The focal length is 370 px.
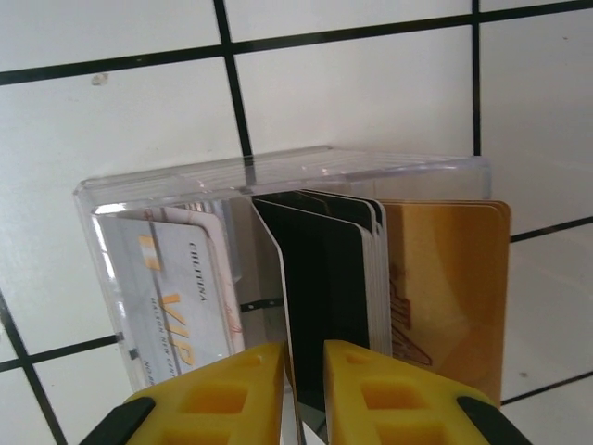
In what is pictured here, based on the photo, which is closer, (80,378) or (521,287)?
(80,378)

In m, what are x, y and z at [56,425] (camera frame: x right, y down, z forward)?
(-0.099, 0.082, 0.150)

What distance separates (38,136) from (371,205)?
0.372 feet

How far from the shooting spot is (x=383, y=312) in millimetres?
90

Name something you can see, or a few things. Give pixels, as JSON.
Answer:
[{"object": "clear stand", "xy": [279, 177]}]

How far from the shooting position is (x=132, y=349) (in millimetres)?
145

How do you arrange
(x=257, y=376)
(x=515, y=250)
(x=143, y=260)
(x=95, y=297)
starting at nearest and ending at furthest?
(x=257, y=376)
(x=143, y=260)
(x=95, y=297)
(x=515, y=250)

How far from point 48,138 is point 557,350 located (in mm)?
266

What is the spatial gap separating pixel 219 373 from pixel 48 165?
0.100 meters

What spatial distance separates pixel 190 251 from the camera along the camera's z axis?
0.329 ft

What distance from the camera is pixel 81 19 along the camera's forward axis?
4.57 inches

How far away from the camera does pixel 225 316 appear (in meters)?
0.101

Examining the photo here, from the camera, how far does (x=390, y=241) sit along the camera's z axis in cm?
10.4

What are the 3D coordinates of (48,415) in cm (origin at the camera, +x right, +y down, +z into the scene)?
(-10.1, 7.7, 14.8)

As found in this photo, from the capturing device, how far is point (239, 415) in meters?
0.059

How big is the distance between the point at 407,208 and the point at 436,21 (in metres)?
0.090

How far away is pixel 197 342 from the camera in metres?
0.112

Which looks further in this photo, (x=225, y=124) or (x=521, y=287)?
(x=521, y=287)
